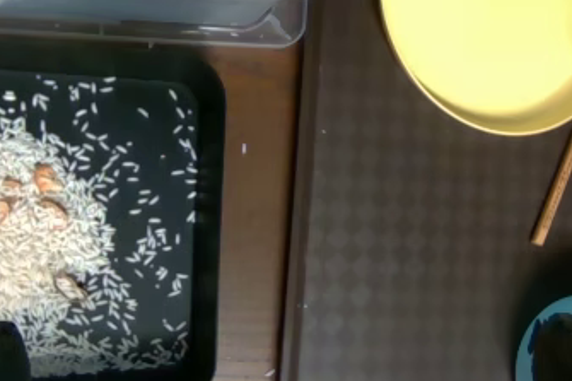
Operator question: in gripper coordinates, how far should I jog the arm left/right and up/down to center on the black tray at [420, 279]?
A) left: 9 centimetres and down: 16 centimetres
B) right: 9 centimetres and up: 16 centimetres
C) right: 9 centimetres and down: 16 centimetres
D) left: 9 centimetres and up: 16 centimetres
C)
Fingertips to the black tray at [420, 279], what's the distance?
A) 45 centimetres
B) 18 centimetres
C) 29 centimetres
C)
